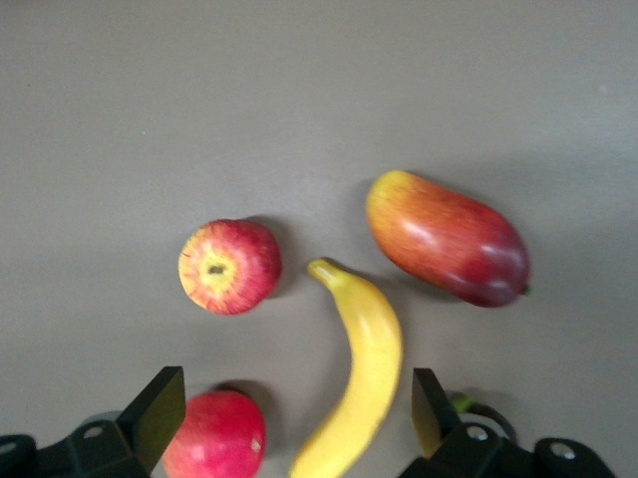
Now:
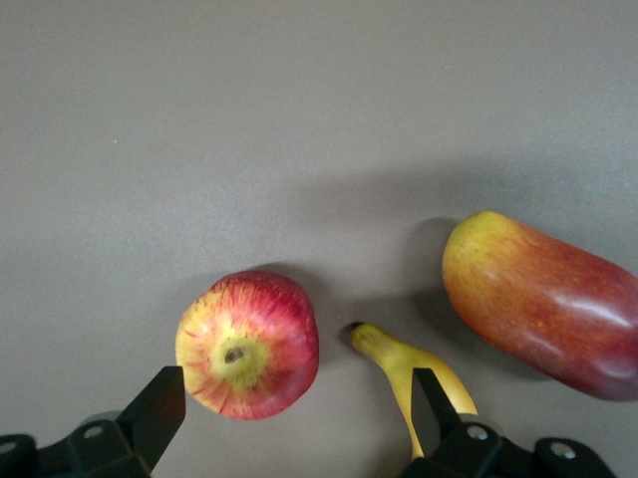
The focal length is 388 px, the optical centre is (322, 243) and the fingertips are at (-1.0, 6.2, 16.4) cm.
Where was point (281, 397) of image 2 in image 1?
[245, 297]
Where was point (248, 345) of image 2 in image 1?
[223, 263]
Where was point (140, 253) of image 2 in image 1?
[162, 211]
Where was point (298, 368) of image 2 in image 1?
[255, 278]
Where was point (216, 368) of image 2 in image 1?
[203, 278]
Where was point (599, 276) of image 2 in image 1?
[464, 212]
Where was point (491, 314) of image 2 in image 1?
[390, 241]
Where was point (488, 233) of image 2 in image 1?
[389, 184]
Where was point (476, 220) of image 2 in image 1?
[383, 176]
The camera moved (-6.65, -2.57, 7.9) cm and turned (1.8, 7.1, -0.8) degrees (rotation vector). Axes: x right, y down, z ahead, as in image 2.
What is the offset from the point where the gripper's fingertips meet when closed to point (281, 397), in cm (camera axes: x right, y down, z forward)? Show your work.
Match in image 1: (245, 297)
Lens distortion: small
With the camera's turn undone = (245, 297) rotated by (-1.8, -7.1, 0.8) degrees = (192, 310)
Disparity in x = 192 - 281 = -89 px
Pixels from centre = 192 - 322 = -130 px
Depth = (focal length × move right - pixels from centre × move ahead) / disparity = (388 × (-6.65) - (-130) × 7.9) / (-89) = (-2580.2 - (-1027)) / (-89) = -1553.2 / (-89) = 17.5 cm
Right of the camera = (x - centre x) × depth / focal length = (281 - 322) × 17.5 / 388 = -1.8 cm
Down from the camera = (y - centre y) × depth / focal length = (397 - 243) × 17.5 / 388 = 6.9 cm
From the fingertips = (right, down, depth) - fingertips = (-1.8, 6.9, 17.5) - (-1.0, 6.2, 16.4) = (-0.8, 0.7, 1.1) cm
If I closed now, would that point be between the fingertips? maybe
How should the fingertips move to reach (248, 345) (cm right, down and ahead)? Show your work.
Match in image 1: (223, 263)
Lens distortion: small
With the camera's turn undone = (223, 263) rotated by (-1.8, -7.1, 0.8) degrees = (169, 275)
Disparity in x = 169 - 248 = -79 px
Pixels from centre = 169 - 322 = -153 px
Depth = (focal length × move right - pixels from centre × move ahead) / disparity = (388 × (-6.65) - (-153) × 7.9) / (-79) = (-2580.2 - (-1208.7)) / (-79) = -1371.5 / (-79) = 17.4 cm
Right of the camera = (x - centre x) × depth / focal length = (248 - 322) × 17.4 / 388 = -3.3 cm
Down from the camera = (y - centre y) × depth / focal length = (345 - 243) × 17.4 / 388 = 4.6 cm
From the fingertips = (right, down, depth) - fingertips = (-3.3, 4.6, 17.4) - (-1.0, 6.2, 16.4) = (-2.3, -1.6, 1.0) cm
If I closed now, would that point be between the fingertips? maybe
